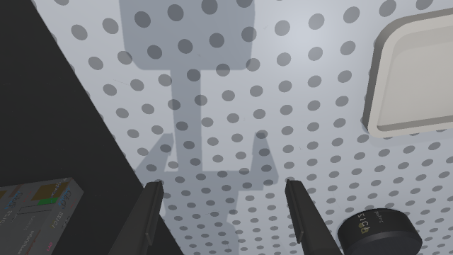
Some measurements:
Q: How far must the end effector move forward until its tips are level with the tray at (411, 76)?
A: The tray at (411, 76) is 3.6 in ahead.
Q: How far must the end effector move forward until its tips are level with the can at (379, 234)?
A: The can at (379, 234) is 2.6 in ahead.
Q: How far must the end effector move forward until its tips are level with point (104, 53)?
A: Point (104, 53) is 3.7 in ahead.
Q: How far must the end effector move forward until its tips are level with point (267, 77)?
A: Point (267, 77) is 3.7 in ahead.
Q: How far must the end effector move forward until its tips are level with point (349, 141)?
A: Point (349, 141) is 3.7 in ahead.
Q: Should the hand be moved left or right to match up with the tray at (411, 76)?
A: Right, no doubt.
